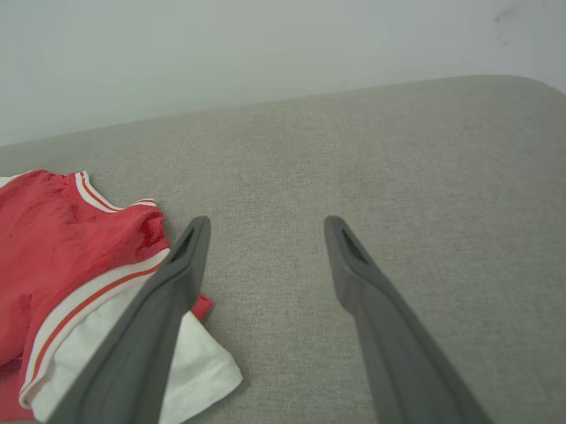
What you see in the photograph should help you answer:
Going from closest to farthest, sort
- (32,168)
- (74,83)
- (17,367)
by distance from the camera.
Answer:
(17,367), (32,168), (74,83)

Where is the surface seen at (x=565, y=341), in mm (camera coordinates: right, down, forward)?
(172, 79, 177)

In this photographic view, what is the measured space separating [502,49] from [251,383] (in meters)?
0.68

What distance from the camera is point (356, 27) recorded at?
1.650 feet

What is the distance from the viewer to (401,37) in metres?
0.51

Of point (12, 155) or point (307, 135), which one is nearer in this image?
point (307, 135)

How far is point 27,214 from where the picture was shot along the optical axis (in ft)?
0.85

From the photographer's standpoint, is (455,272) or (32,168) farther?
(32,168)

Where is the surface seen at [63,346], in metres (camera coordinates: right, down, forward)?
(-0.120, 0.074, 0.146)

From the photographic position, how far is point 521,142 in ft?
0.97

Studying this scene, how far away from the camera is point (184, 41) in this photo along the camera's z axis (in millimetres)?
517

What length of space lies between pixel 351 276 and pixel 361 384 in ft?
0.44

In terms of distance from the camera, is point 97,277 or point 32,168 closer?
point 97,277

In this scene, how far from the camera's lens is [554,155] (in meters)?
0.28

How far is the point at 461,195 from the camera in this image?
0.26 meters

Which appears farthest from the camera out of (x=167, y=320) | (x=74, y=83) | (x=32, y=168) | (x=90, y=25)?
(x=74, y=83)

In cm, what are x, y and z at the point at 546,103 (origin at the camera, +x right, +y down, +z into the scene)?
(31.0, -12.7, 34.3)

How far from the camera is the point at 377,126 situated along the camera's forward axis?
0.34 metres

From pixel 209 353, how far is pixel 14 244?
0.686 ft

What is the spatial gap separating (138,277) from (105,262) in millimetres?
25

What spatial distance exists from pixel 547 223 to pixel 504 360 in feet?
0.40

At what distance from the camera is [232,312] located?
211mm

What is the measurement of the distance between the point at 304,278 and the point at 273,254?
3.3cm
